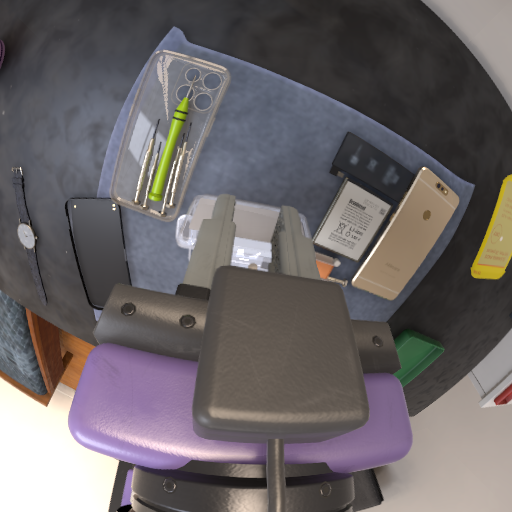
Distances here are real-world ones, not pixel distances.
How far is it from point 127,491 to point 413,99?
0.816 metres

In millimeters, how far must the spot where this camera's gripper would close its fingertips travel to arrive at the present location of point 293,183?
91

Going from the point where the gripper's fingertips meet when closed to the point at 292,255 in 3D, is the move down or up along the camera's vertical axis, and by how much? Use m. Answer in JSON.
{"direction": "down", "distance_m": 0.023}

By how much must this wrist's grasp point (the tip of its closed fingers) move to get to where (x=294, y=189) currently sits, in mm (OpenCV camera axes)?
(37, -39, 74)

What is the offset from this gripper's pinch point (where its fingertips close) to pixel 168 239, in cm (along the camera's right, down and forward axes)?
(-9.0, 0.6, 9.5)

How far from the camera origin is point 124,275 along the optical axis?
0.886 ft

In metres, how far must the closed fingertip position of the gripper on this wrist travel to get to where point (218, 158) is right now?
0.093

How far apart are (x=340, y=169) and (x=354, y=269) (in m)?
0.116

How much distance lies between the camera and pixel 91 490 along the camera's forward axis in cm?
112.9

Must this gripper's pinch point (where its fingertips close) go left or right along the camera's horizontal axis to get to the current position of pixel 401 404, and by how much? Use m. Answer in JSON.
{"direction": "right", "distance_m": 0.044}

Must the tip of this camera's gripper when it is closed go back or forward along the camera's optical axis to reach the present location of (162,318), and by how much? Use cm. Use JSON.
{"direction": "back", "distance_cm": 9.1}

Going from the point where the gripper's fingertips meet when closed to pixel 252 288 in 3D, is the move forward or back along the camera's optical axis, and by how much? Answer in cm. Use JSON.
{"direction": "back", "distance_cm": 10.4}

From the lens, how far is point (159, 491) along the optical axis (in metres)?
0.034

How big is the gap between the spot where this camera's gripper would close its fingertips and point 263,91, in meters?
0.121

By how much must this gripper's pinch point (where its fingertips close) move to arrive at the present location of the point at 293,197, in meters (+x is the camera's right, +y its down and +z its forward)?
(0.036, -0.032, 0.078)

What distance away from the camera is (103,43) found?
0.491ft

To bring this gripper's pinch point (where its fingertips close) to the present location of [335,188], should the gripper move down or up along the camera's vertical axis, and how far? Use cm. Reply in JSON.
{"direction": "up", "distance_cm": 4.2}

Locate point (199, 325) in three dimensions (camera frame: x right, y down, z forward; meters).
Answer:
(-0.016, 0.019, 0.067)

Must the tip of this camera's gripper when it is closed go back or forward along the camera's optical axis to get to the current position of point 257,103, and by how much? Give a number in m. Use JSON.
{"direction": "forward", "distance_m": 0.035}

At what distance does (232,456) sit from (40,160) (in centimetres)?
32.3
